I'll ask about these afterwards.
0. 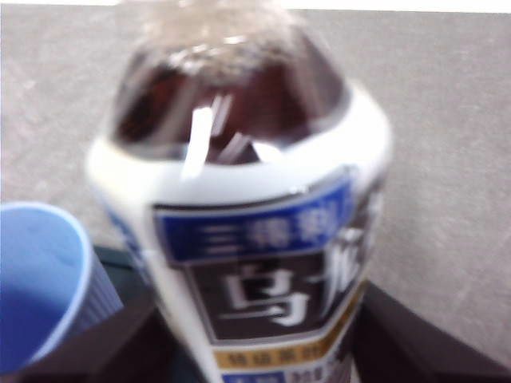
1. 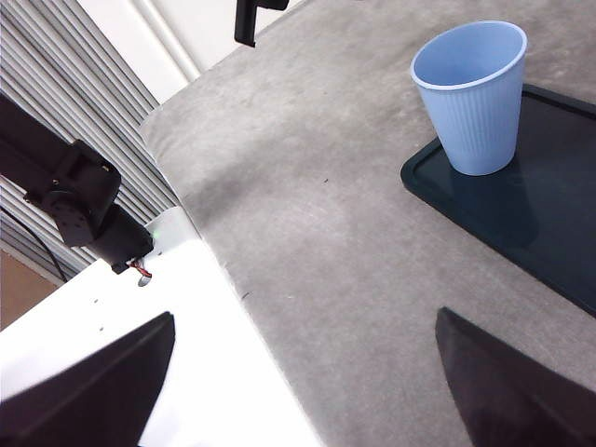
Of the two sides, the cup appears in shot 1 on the right.
